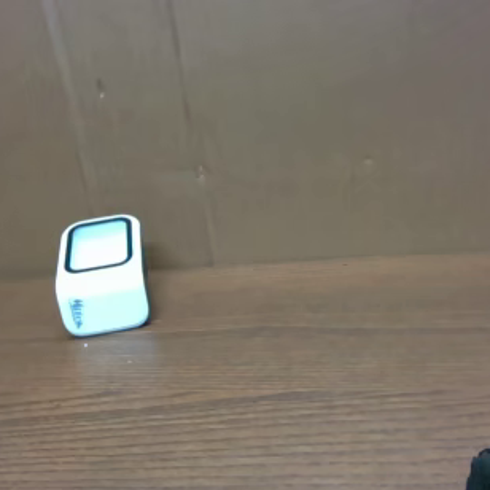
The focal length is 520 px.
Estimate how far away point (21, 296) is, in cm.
65.1
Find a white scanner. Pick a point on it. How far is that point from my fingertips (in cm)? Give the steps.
Where the fingertips would meet: pixel (221, 473), depth ≈ 9.5 cm
White scanner: pixel (102, 276), depth ≈ 50.6 cm
Forward = object depth - fingertip depth = 50.6 - 9.5 = 41.1 cm
Right of the fingertips ≈ -11.8 cm
Down from the fingertips ≈ -4.3 cm
Distance = √(forward² + right² + down²) = √(41.1² + (-11.8)² + (-4.3)²) = 43.0 cm
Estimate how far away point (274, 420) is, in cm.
38.0
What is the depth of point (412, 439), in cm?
34.3
